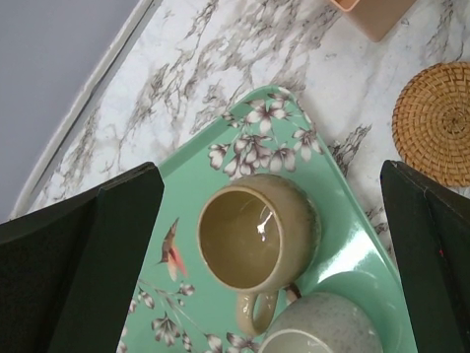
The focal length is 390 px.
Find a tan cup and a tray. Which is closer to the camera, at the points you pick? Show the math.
Tan cup: pixel (258, 232), depth ~ 38.8 cm
Tray: pixel (185, 313), depth ~ 43.9 cm
Comparison: 38.8 < 43.9
Closer to the camera: tan cup
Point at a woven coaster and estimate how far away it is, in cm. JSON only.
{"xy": [459, 115], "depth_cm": 32.9}
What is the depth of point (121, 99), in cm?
53.2
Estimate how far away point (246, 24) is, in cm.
44.6
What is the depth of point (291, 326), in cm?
28.9
